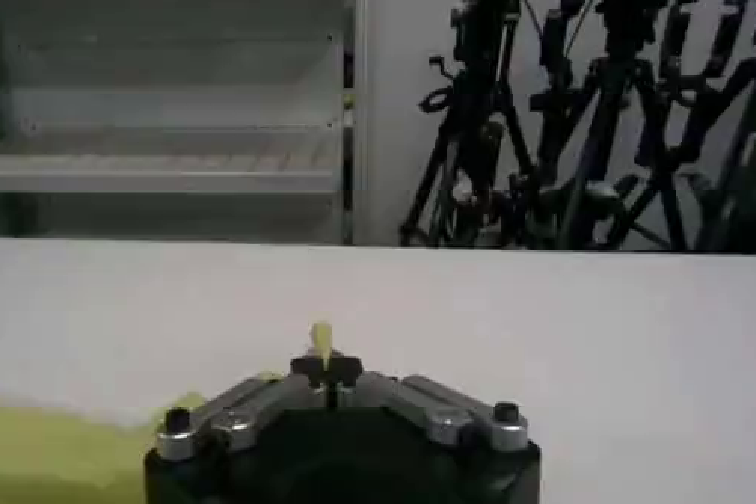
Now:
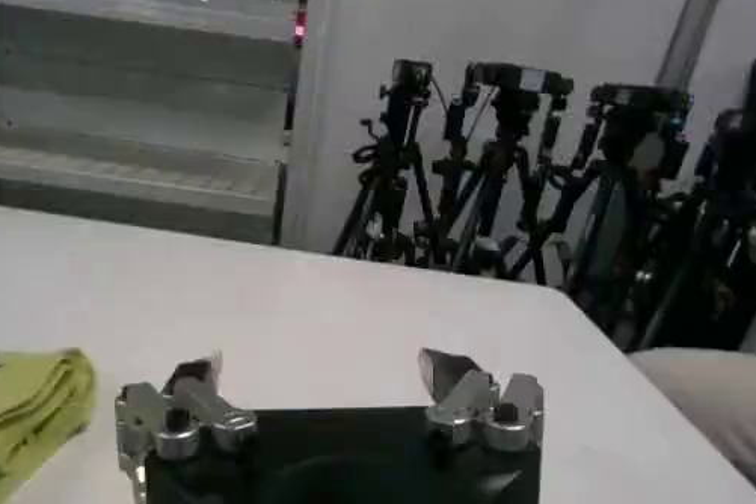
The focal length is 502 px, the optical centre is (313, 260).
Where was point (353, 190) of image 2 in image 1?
[427, 145]
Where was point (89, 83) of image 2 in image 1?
[110, 69]
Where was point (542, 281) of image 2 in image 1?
[677, 228]
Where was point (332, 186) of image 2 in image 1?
[397, 144]
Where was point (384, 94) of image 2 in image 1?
[456, 21]
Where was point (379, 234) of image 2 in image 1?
[470, 197]
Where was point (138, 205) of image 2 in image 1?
[183, 198]
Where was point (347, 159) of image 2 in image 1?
[413, 109]
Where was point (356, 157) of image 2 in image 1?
[426, 106]
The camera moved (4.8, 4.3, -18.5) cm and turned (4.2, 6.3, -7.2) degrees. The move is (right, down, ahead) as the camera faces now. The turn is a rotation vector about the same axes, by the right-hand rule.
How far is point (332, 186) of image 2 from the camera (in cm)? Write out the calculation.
Same point in image 1: (397, 144)
Lens distortion: small
Corrected for the turn = (397, 144) rotated by (-4.2, -6.3, 7.2) degrees = (352, 191)
Shift in x = 352 − 332 = 20 px
Pixels from centre = 352 − 313 = 39 px
Depth = (focal length × move right − pixels from centre × move ahead) ÷ shift = (502 × 4.8 − 39 × (-18.5)) ÷ 20 = (2409.6 − (-721.5)) ÷ 20 = 3131.1 ÷ 20 = 156.6 cm
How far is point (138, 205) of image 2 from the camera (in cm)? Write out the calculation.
Same point in image 1: (183, 198)
Lens distortion: small
Corrected for the turn = (183, 198) rotated by (-4.2, -6.3, 7.2) degrees = (130, 214)
Shift in y = 214 − 205 = 9 px, too small to triangulate
Depth by eye ≈ 146.7 cm
